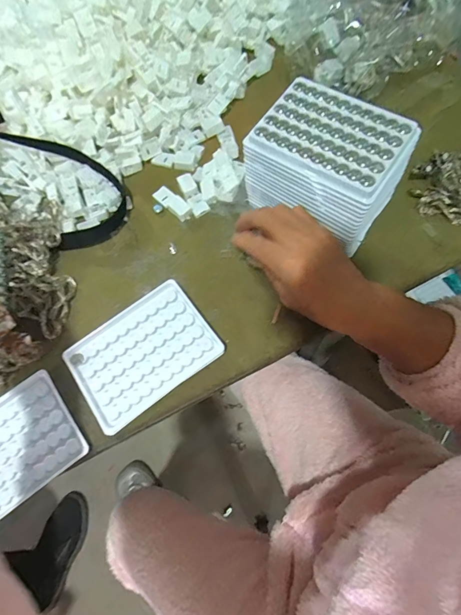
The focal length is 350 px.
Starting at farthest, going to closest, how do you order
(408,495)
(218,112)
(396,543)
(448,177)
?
(218,112) > (448,177) > (408,495) > (396,543)

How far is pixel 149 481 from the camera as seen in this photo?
92.8 cm

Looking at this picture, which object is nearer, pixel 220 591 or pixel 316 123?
pixel 316 123

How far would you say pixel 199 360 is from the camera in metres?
0.334

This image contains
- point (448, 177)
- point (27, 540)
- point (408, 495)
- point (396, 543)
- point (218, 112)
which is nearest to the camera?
point (396, 543)

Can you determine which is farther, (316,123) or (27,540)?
(27,540)

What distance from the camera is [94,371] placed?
0.338 m

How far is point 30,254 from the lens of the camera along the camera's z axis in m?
0.377

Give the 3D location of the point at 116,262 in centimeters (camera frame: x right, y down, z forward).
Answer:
(-12.6, -5.0, 39.1)

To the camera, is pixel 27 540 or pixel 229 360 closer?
pixel 229 360

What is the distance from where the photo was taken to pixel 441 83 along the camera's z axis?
0.443 m

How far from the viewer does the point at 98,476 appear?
97.4 cm

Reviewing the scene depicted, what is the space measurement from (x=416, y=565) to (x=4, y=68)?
0.667m

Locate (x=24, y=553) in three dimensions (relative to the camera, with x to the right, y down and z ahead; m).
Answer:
(-0.495, 0.590, 0.851)

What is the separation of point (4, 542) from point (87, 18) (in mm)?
1047

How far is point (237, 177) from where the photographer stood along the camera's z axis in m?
0.391

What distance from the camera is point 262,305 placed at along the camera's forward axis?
1.196ft

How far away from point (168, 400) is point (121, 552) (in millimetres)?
319

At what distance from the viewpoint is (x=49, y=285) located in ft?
1.234

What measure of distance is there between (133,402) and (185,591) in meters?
0.301

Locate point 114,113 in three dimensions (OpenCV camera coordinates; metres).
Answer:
(-0.140, -0.233, 0.427)

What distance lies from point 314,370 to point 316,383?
0.033 metres

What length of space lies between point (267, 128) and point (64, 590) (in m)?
1.107
